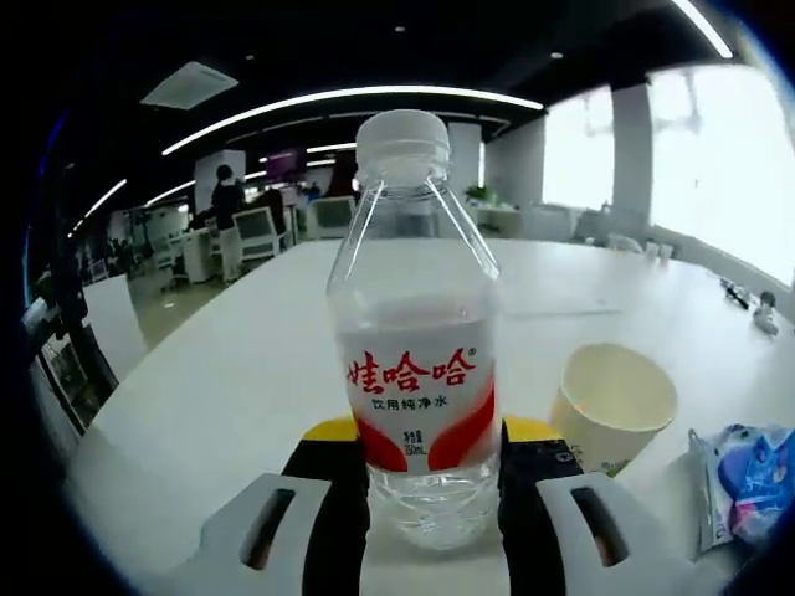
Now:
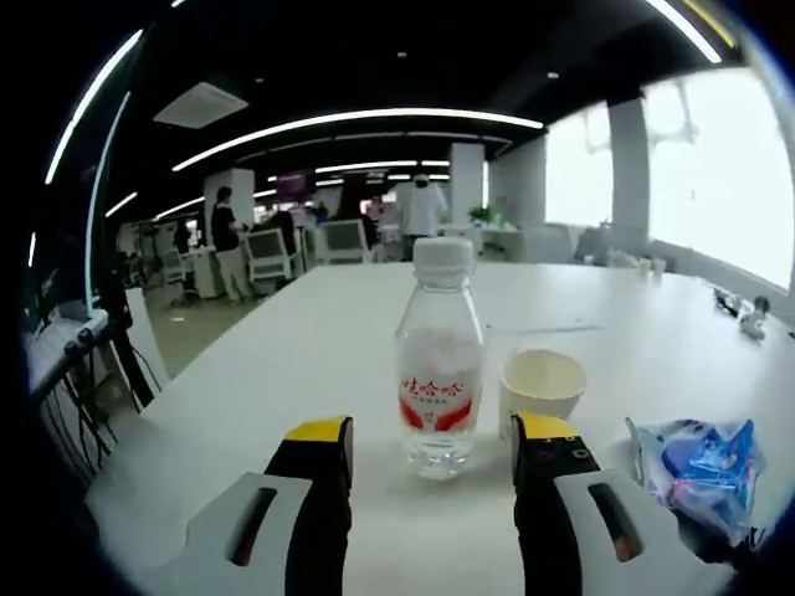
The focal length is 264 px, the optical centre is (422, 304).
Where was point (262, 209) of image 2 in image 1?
[254, 190]
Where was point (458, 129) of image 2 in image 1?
[455, 108]
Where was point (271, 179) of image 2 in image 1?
[262, 160]
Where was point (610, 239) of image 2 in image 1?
[610, 222]
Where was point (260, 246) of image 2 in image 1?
[248, 226]
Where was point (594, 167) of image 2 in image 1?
[595, 149]
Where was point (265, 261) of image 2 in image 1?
[254, 241]
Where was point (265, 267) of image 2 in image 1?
[254, 248]
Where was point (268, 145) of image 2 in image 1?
[260, 125]
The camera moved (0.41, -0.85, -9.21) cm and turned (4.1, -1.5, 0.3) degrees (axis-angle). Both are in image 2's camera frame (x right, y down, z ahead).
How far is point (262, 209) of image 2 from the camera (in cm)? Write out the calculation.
Same point in image 1: (254, 190)
Lens distortion: too large to triangulate
Estimated depth ~ 482.1 cm
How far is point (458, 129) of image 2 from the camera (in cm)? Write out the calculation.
Same point in image 1: (455, 108)
Lens distortion: too large to triangulate
Estimated depth ~ 440.4 cm
